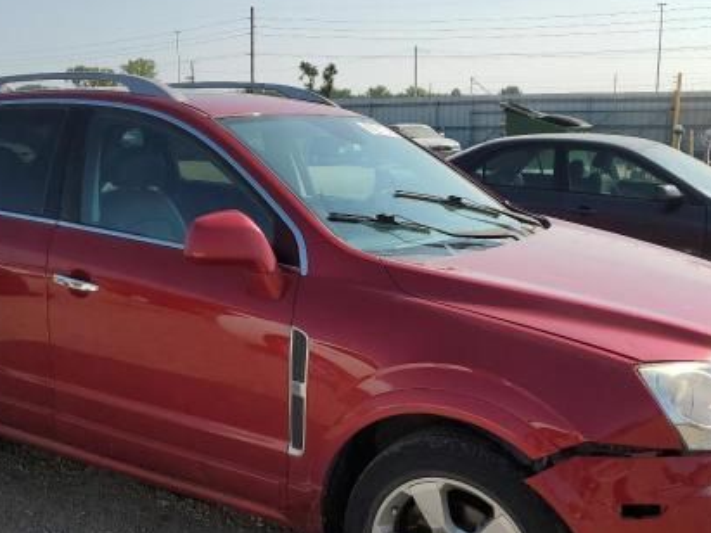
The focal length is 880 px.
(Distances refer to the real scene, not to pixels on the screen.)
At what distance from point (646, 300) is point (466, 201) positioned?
1.12m

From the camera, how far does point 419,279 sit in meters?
2.69

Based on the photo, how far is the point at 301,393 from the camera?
276 cm

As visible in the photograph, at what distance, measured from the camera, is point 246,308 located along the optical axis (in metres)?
2.85

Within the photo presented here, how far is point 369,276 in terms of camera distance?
2.73 meters

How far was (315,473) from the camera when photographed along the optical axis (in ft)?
9.16

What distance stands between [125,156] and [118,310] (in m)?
0.65

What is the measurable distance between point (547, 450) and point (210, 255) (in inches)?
45.3

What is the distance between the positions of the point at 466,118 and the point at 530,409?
3724cm

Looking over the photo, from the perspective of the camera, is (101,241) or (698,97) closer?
(101,241)

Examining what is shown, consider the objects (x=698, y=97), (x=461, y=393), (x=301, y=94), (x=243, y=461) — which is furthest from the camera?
(x=698, y=97)

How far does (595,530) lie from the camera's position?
7.70ft

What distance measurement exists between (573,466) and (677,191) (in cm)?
536

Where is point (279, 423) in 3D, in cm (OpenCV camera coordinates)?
(-25, 51, 283)

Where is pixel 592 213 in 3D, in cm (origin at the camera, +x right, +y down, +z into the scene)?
(201, -45, 750)

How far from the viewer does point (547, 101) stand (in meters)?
37.5

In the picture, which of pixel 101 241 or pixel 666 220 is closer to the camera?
pixel 101 241

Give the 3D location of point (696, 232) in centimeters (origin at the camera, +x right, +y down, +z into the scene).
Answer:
(272, -27, 709)

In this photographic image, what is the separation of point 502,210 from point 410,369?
1518mm

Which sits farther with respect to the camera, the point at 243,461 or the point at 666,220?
the point at 666,220

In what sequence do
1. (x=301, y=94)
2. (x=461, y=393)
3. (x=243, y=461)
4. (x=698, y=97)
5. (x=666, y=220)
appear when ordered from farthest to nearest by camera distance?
(x=698, y=97) → (x=666, y=220) → (x=301, y=94) → (x=243, y=461) → (x=461, y=393)

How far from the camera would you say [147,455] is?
3.19m

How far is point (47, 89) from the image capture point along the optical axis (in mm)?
3788
